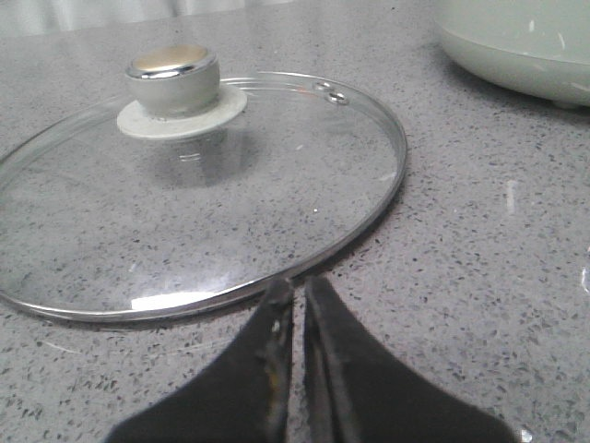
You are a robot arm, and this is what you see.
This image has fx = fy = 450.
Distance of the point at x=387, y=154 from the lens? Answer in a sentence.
From the viewpoint of this photo, the point at x=387, y=154 is 26.0 cm away.
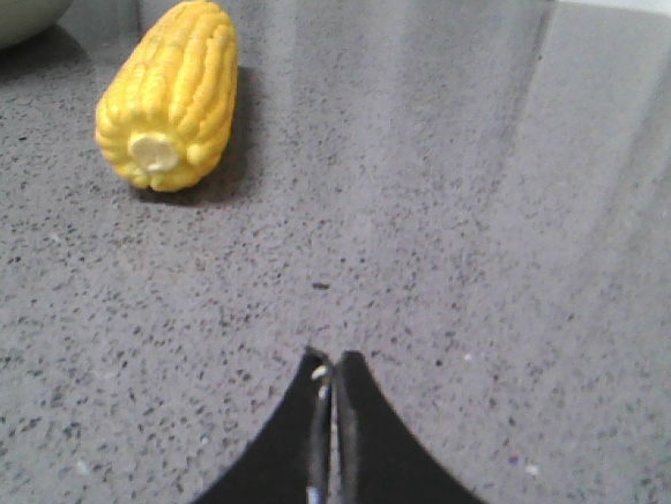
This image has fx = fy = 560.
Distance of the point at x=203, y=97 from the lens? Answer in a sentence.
From the viewpoint of this photo, the point at x=203, y=97 is 22.3 cm away.
